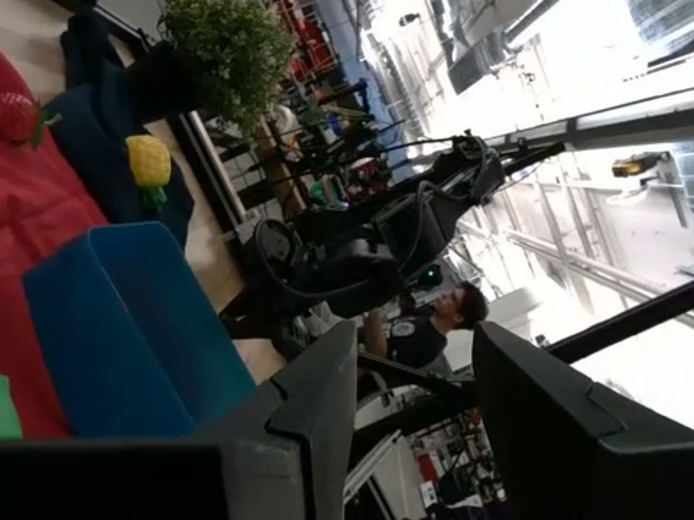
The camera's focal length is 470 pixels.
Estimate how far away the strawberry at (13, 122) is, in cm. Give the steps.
True size ≈ 3.3 cm
Endpoints: (4, 137), (29, 98)
Size in pixels = √((29 - 4)² + (137 - 98)²) = 46 px
Distance from the camera = focal length × true size / size in pixels = 470 × 3.3 / 46 = 33.7 cm
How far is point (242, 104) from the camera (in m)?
0.565
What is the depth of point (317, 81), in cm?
471.3
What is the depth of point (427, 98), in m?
4.751
